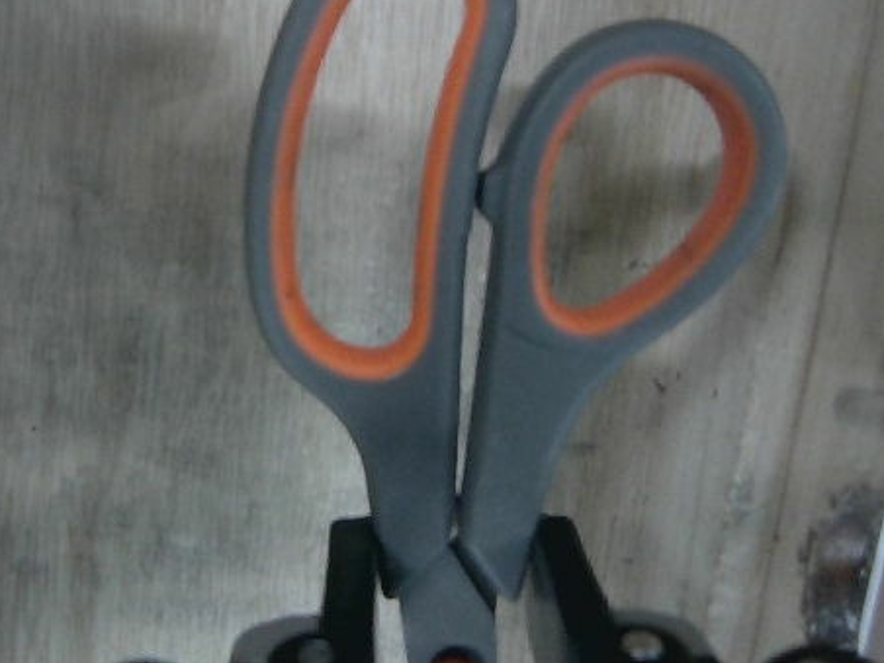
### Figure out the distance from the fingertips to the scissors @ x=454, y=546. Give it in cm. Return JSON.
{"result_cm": 1.9}

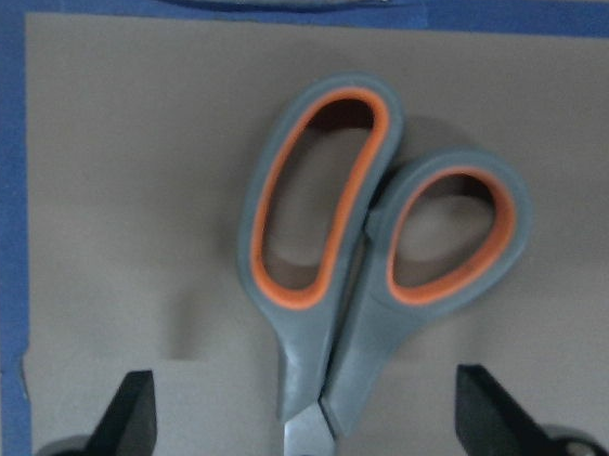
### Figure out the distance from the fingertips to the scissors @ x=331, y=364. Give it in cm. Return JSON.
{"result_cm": 1.5}

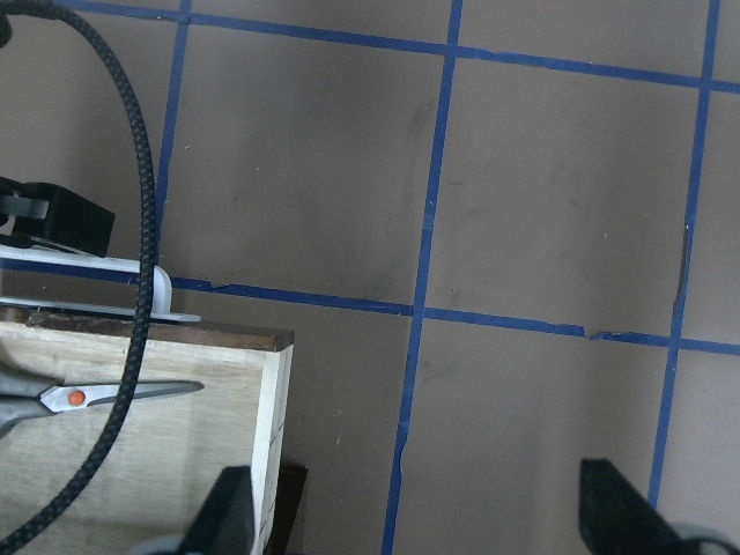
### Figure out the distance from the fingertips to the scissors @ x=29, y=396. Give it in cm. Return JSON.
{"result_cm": 29.6}

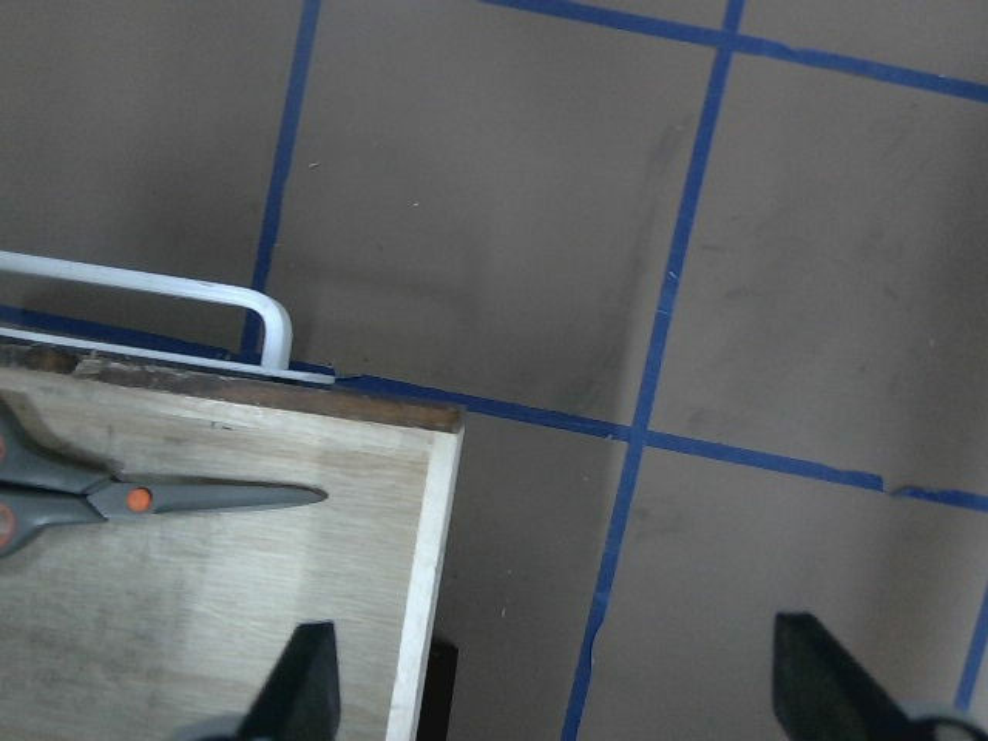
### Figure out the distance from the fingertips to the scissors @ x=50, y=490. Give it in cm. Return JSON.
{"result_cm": 26.3}

